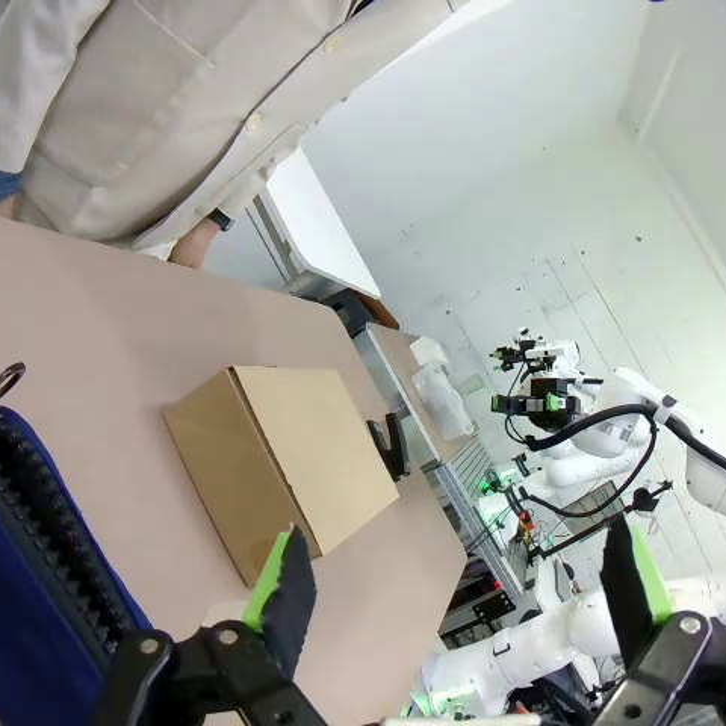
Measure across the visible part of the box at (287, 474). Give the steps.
Physical span ~ 18.0 cm
Edges: (234, 367), (327, 552)
Span in the image = sqrt((327 - 234)**2 + (552 - 367)**2) = 207 px
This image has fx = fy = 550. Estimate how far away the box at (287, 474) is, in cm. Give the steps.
Distance = focal length * physical span / span in the image = 550 * 18.0 / 207 = 47.8 cm
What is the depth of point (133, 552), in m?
0.354
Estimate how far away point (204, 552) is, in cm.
42.6
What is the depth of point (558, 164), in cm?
316.9
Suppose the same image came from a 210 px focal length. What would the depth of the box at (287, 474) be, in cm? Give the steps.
Distance = focal length * physical span / span in the image = 210 * 18.0 / 207 = 18.3 cm
